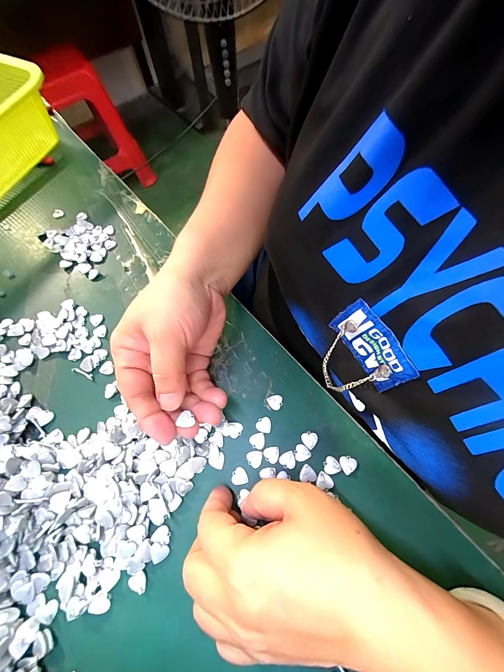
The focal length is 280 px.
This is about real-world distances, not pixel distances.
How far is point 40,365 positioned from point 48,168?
0.933 feet

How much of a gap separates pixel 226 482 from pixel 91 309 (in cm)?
21.0

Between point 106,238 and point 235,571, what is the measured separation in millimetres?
327

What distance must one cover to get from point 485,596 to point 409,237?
0.626 ft

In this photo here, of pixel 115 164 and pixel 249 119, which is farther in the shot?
pixel 115 164

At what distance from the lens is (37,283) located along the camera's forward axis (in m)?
0.299

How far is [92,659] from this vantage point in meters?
0.176

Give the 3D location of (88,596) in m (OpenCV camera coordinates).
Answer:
(-0.108, 0.172, 0.184)

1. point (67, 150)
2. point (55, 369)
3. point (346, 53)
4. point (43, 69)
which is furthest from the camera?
point (43, 69)

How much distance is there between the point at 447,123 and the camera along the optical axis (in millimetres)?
114

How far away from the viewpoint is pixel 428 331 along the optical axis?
0.139m

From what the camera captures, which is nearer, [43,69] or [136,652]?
[136,652]

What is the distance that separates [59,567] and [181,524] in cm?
8.6

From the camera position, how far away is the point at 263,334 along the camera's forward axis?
10.14 inches

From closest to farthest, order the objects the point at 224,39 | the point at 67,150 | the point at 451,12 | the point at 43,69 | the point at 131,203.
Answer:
the point at 451,12
the point at 131,203
the point at 67,150
the point at 224,39
the point at 43,69

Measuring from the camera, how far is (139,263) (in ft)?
0.982

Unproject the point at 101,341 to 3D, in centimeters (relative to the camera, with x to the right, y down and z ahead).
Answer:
(-14.3, 0.6, 26.4)

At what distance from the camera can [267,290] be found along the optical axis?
0.334 meters

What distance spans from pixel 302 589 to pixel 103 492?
0.493ft

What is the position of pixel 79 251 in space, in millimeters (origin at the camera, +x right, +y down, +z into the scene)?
(-190, -93, 306)

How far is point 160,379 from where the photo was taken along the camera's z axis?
0.182m

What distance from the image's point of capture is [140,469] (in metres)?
0.208
